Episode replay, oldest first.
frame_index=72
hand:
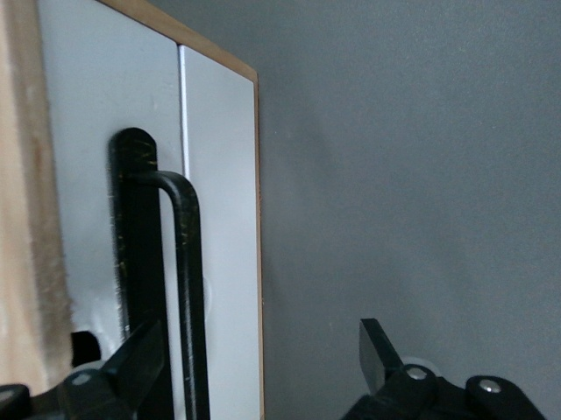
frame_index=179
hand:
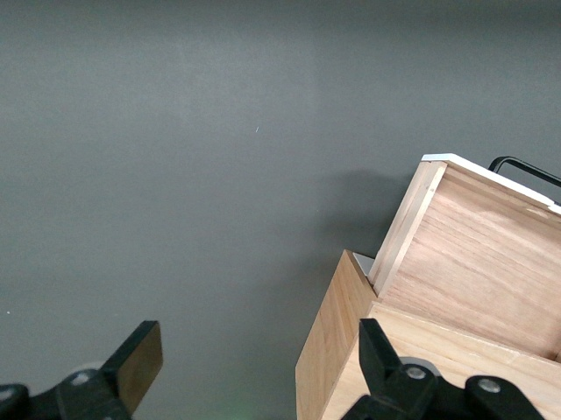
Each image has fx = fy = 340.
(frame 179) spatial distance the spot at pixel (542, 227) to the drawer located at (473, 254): 10 cm
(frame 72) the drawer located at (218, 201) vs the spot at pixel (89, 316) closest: the spot at pixel (89, 316)
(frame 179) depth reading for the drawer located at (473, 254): 48 cm
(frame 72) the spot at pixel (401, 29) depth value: 26 cm
